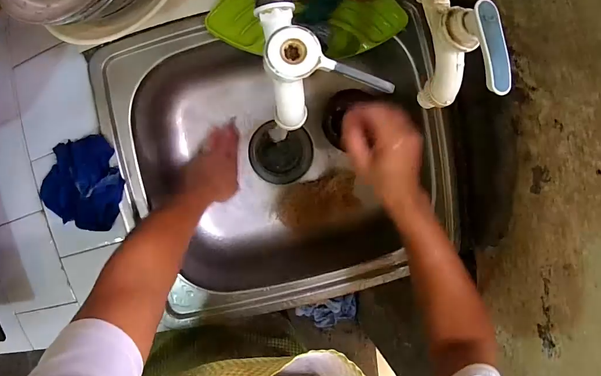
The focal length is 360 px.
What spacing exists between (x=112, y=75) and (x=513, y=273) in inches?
23.66

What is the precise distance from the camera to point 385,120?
1.147ft

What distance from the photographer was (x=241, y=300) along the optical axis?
1.589 ft

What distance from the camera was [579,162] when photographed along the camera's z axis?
0.896 feet

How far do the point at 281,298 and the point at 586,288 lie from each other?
40.0 centimetres

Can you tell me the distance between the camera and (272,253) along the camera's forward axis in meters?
0.595

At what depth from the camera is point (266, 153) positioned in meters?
0.625

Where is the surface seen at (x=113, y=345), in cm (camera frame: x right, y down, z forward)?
(-13.6, 11.2, 21.4)

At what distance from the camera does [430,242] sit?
14.41 inches

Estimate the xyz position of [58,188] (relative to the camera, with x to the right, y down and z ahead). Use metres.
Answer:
(-0.328, -0.007, 0.406)

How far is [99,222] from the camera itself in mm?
424

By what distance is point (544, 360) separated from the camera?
1.114 feet

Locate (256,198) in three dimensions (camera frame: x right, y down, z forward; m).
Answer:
(-0.076, 0.017, 0.616)

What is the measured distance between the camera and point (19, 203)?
418 millimetres

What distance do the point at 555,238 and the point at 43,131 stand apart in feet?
2.222
